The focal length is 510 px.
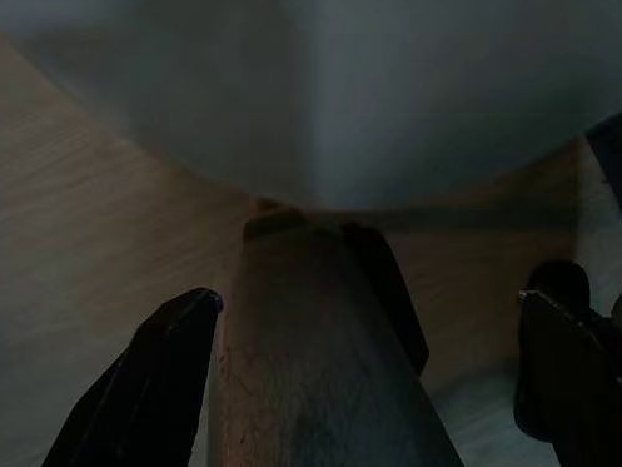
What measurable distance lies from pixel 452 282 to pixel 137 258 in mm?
314

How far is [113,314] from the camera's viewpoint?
503 millimetres

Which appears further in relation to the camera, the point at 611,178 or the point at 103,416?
the point at 611,178

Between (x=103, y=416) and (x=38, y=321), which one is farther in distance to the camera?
(x=38, y=321)

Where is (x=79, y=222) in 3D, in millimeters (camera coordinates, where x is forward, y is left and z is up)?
(508, 225, 11)

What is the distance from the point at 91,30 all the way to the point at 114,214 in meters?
0.399

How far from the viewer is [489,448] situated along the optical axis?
1.643ft

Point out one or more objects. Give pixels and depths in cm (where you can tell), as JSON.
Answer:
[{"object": "white seat", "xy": [342, 64]}, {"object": "wooden chair leg", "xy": [317, 427], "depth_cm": 12.6}]

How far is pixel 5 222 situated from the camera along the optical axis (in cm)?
50.5

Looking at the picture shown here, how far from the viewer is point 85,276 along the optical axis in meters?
0.505

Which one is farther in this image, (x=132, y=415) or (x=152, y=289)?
(x=152, y=289)

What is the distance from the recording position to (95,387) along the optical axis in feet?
0.248

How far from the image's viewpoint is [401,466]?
0.116 meters

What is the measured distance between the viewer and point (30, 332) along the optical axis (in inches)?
19.74

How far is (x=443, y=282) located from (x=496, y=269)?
0.183 feet

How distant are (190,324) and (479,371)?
0.468m

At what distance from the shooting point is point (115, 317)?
1.650 feet

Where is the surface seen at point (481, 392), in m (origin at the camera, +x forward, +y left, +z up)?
(0.502, -0.172, -0.160)
